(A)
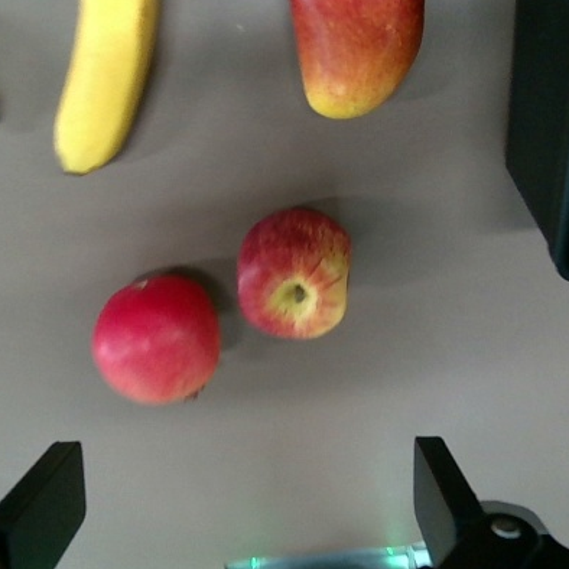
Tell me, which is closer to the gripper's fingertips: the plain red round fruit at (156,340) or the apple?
apple
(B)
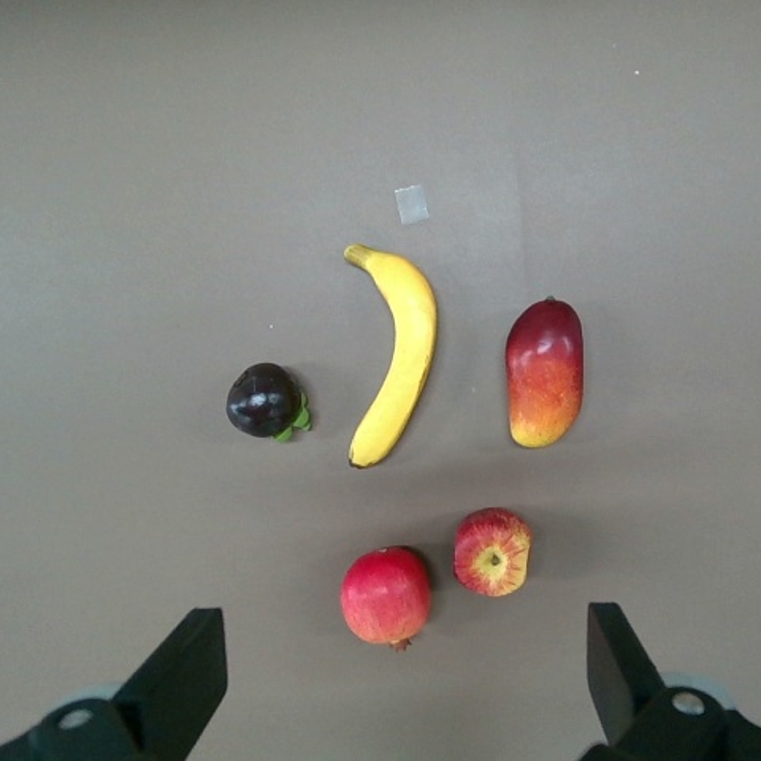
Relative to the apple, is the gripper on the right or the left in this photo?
left
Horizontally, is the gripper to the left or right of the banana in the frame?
right
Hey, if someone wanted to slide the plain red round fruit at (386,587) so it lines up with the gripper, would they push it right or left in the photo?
right
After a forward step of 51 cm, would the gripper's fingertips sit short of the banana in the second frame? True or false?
false
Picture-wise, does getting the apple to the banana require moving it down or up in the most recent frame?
up
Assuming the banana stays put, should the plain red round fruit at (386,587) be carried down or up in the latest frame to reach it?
up
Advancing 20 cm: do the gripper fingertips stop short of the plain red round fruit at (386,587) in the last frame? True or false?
true
